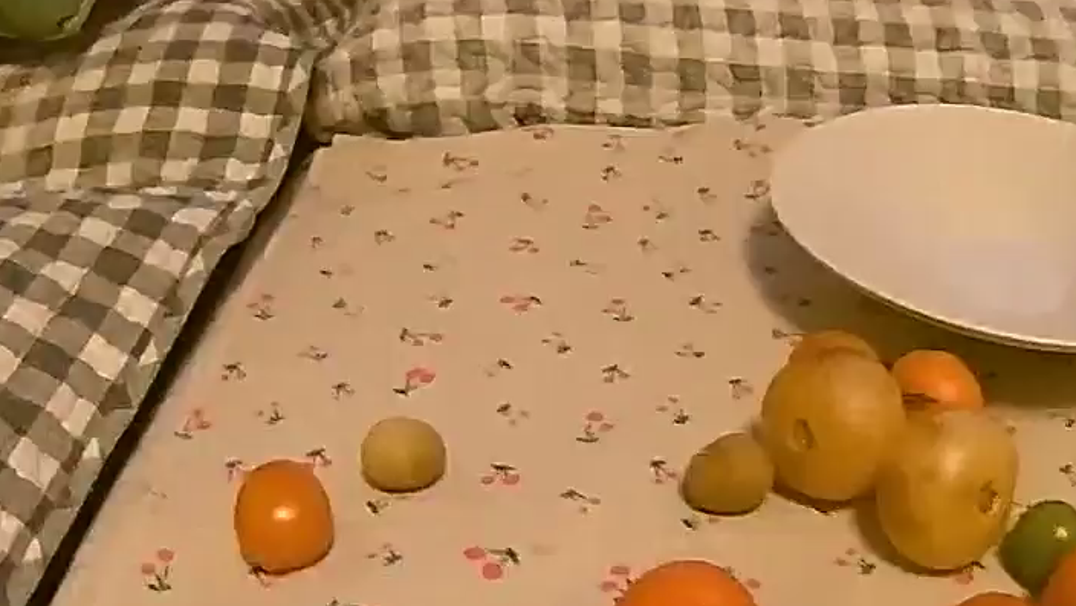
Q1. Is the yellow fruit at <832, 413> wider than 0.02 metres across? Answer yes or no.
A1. yes

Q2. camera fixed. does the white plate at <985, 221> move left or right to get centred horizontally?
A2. left

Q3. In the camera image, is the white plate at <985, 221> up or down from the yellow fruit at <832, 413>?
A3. up

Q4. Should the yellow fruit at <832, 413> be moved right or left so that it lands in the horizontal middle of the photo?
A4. left

